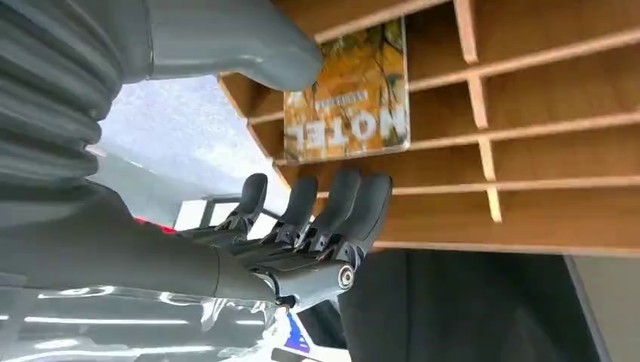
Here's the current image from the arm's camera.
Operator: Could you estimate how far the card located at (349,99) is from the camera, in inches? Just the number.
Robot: 5.2
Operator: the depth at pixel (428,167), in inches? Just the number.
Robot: 6.2
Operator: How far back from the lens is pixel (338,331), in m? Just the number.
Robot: 1.031
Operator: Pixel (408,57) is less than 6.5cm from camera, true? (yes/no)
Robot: no
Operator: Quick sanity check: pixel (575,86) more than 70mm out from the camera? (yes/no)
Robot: yes
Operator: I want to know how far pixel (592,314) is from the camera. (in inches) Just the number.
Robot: 6.6
